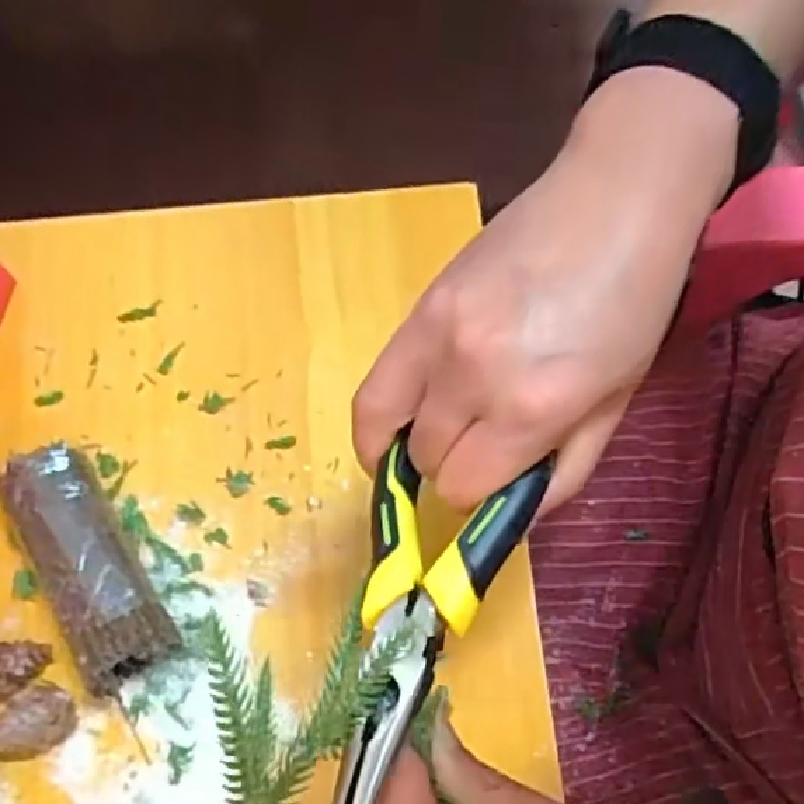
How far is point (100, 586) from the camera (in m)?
0.339
